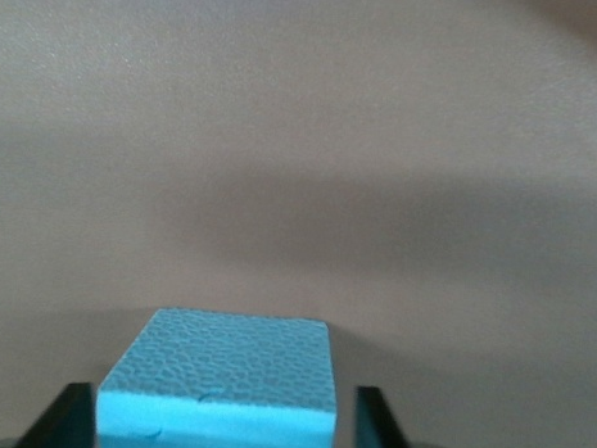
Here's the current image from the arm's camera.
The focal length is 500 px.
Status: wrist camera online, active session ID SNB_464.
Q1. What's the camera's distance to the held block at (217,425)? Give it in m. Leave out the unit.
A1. 0.12

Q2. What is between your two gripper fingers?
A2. A blue block

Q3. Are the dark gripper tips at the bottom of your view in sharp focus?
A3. No, the dark gripper tips look blurry.

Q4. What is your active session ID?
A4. Your active session ID is SNB_464.

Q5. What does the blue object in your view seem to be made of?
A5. It seems to be made of foam with a textured top.

